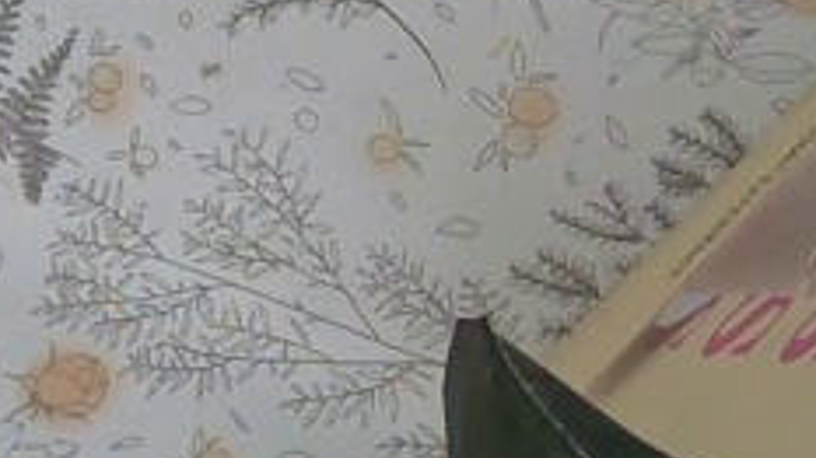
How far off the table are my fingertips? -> The tips are 224 millimeters up.
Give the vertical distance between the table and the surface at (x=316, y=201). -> It's 0 millimeters up.
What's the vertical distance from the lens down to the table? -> It's 374 millimeters up.
